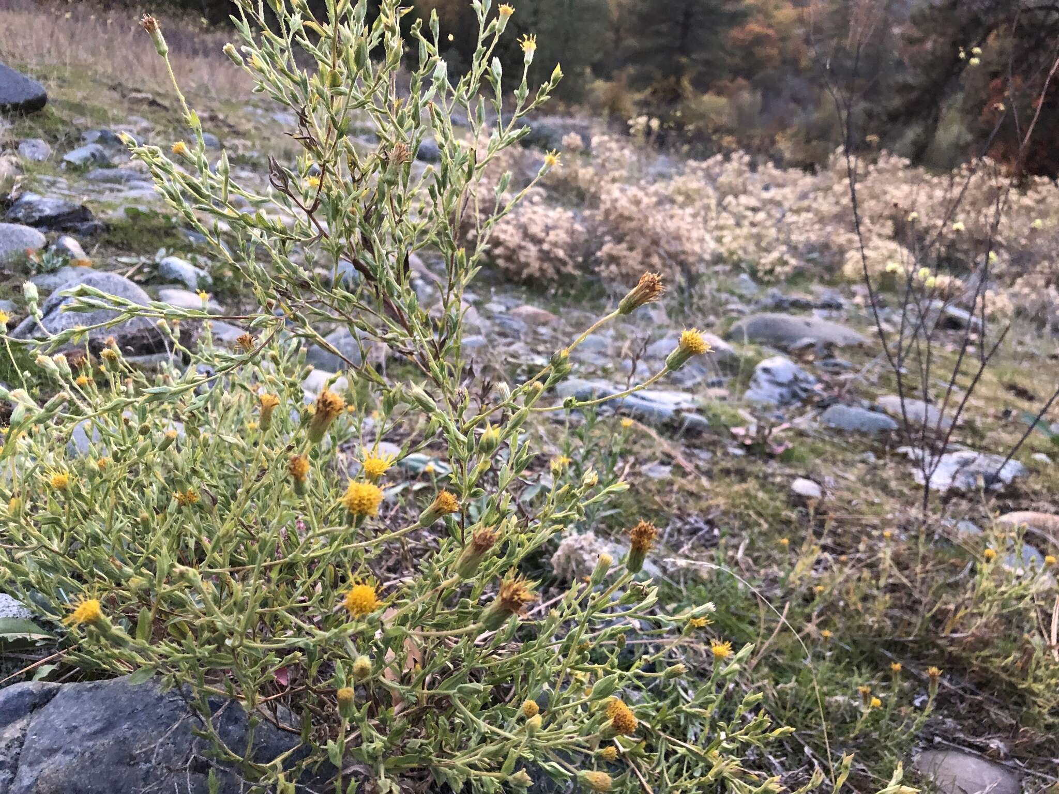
Not the pixel distance, the real one: how far is the surface at (791, 622) from the surface at (287, 232), in feet? 3.8 ft
Out of the surface at (287, 232) and the gray boulder at (121, 332), which one is the farther away? the gray boulder at (121, 332)
Who's closer to the camera, the surface at (87, 499) or the surface at (917, 646)? the surface at (87, 499)
Camera distance of the surface at (791, 622), in feet? 5.0 ft
